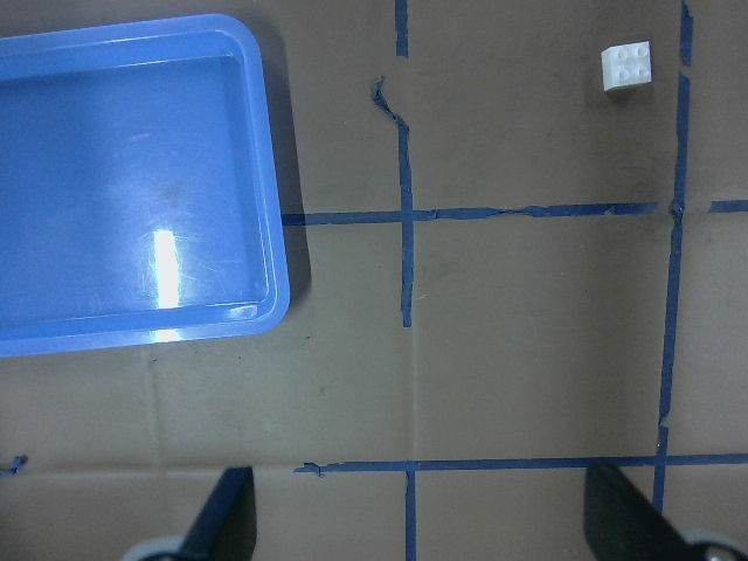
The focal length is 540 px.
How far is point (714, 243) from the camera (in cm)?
47.6
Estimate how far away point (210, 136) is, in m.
0.47
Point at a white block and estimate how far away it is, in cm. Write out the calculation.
Pixel: (627, 67)
Opposite edges: (623, 44), (629, 87)
Apparent span = √((629 − 623)² + (87 − 44)²) = 43 px
Physical span ≈ 3.4 cm
Distance = focal length × physical span ÷ apparent span = 540 × 3.4 ÷ 43 = 42.7 cm
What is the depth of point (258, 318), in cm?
46.5
